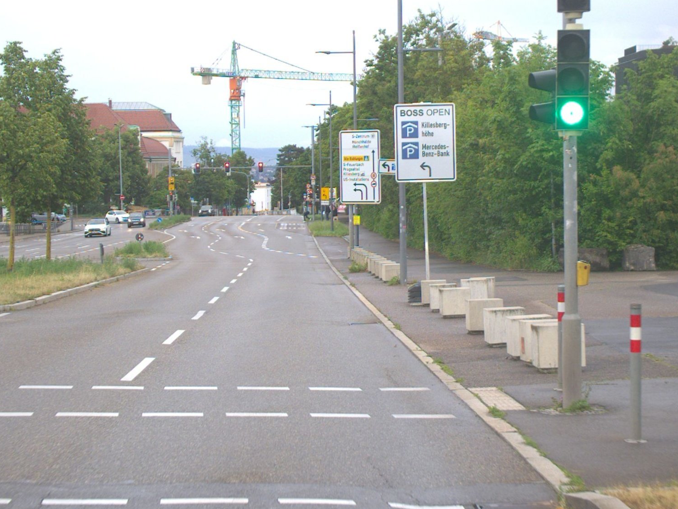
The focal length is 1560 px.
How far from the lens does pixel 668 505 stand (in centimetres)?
818

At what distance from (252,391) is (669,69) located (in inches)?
1424

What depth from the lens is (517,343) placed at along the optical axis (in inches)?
809

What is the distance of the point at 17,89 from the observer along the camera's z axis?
44.5m

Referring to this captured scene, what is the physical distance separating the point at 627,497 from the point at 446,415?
4703mm

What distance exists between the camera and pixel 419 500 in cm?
924

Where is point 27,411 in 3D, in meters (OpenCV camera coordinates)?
(-2.62, 1.32, 13.07)

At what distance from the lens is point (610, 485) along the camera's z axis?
9360 mm

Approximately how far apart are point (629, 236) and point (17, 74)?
18.3m

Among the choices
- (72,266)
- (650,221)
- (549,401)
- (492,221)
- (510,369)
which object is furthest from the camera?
(492,221)

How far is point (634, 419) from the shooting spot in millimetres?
12495

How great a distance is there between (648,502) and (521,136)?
40.1 meters

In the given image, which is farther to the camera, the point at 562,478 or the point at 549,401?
the point at 549,401

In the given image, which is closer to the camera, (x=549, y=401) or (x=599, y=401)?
(x=599, y=401)

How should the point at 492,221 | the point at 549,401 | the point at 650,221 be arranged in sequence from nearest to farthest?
the point at 549,401 < the point at 650,221 < the point at 492,221

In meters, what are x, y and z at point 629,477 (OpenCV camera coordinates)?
(1.81, 1.38, 9.76)

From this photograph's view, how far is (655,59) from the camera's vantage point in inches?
1939

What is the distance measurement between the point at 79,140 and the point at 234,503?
3605 centimetres

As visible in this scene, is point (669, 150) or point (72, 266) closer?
point (72, 266)

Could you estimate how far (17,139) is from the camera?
1707 inches

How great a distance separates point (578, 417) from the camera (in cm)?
1283

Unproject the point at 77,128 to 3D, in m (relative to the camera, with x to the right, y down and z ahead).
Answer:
(-8.61, -4.13, 51.14)

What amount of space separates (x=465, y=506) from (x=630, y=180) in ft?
121
